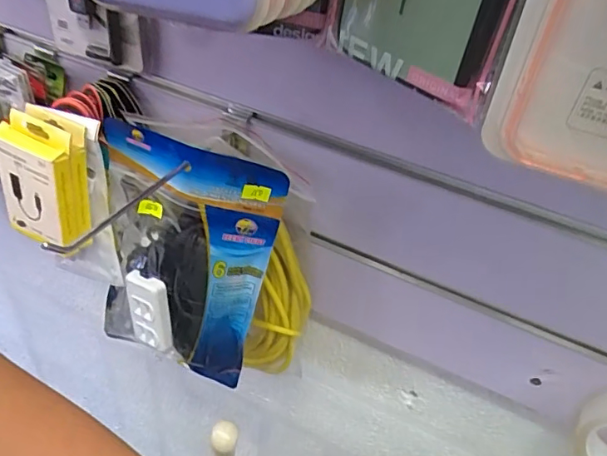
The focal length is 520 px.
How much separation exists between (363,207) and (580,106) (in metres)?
0.242

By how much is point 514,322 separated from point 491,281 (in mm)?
43

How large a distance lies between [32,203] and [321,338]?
315 millimetres

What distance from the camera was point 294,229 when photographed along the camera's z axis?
46.6 cm

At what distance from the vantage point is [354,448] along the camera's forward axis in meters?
0.671

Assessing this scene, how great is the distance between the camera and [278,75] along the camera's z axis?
0.344 meters

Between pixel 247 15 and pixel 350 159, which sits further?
pixel 350 159

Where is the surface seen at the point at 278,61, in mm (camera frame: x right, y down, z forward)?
(-16, -105, 329)

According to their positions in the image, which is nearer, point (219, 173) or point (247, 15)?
point (247, 15)

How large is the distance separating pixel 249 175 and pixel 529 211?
202 millimetres

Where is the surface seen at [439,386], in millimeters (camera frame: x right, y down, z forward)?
(140, 163, 534)

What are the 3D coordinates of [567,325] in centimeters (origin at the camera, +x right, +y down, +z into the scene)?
(20.8, 7.7, 41.0)

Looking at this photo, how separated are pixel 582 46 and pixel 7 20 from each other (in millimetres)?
515

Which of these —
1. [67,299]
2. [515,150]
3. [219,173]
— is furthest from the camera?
[67,299]

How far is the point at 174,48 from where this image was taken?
385 millimetres

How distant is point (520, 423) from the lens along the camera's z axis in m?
0.514

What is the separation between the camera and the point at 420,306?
1.513 feet

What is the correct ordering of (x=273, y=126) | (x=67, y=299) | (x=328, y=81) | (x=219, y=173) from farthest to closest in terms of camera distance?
(x=67, y=299) > (x=273, y=126) > (x=219, y=173) > (x=328, y=81)

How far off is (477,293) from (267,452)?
19.50 inches

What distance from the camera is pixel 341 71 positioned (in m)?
0.313

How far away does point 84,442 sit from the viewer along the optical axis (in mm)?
273

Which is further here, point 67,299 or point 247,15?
point 67,299

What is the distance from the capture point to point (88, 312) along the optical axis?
2.626 feet
